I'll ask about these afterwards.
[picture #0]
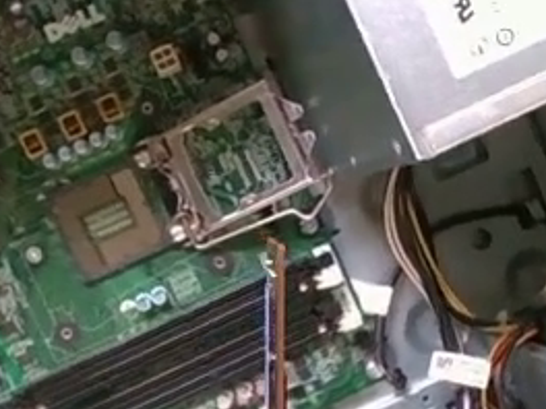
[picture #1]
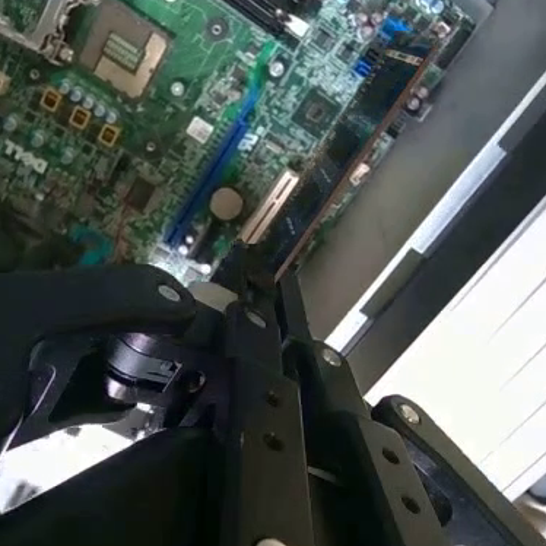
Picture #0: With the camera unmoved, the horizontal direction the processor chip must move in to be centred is right.
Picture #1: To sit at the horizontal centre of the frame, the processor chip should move right.
